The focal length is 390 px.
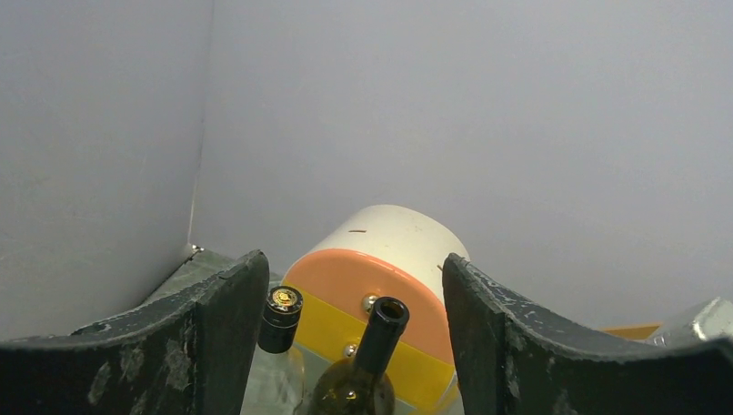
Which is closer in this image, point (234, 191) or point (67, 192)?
point (67, 192)

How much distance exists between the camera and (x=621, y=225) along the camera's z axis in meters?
0.598

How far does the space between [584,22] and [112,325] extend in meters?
0.593

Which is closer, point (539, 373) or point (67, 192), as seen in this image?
point (539, 373)

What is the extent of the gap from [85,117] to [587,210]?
66.4 cm

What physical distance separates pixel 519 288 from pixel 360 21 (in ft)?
1.642

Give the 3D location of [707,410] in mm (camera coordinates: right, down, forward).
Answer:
(33, 19, 36)

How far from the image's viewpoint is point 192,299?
0.093m

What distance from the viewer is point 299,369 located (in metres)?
0.344

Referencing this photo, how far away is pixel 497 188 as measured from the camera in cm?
60.8

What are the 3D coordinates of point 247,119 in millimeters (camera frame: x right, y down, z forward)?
(-190, -141, 633)

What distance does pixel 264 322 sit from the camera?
0.294 meters

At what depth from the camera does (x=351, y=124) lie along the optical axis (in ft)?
1.985

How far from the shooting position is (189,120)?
60.5 cm

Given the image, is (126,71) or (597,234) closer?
(126,71)

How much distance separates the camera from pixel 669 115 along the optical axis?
1.717ft

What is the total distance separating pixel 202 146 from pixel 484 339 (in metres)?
0.663
